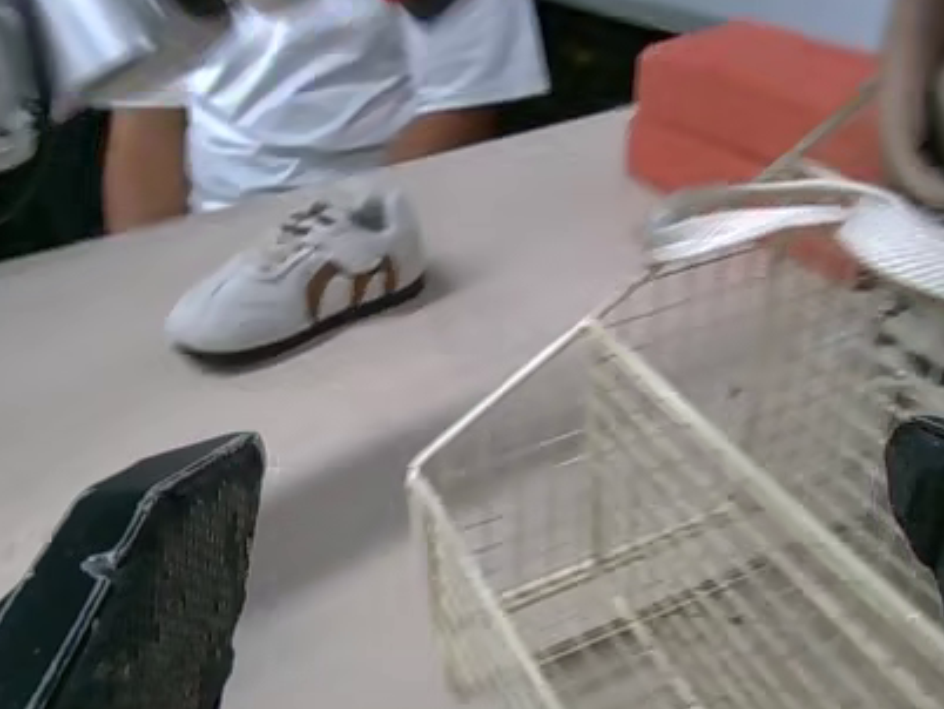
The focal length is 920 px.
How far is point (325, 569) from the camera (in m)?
0.371
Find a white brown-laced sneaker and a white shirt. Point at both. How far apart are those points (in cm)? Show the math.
White brown-laced sneaker: at (344, 259), depth ~ 51.0 cm
White shirt: at (306, 90), depth ~ 92.7 cm
Gap across the image ~ 24.7 cm
Depth gap = 92.7 - 51.0 = 41.7 cm
Distance = sqrt(gap across the image**2 + depth gap**2) = sqrt(24.7**2 + 41.7**2) = 48.5 cm
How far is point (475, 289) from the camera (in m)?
0.556
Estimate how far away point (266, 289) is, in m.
0.495
